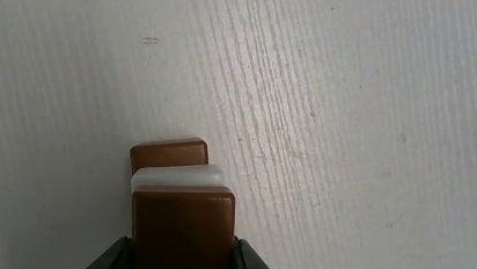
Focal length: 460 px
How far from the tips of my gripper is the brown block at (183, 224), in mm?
approx 17 millimetres
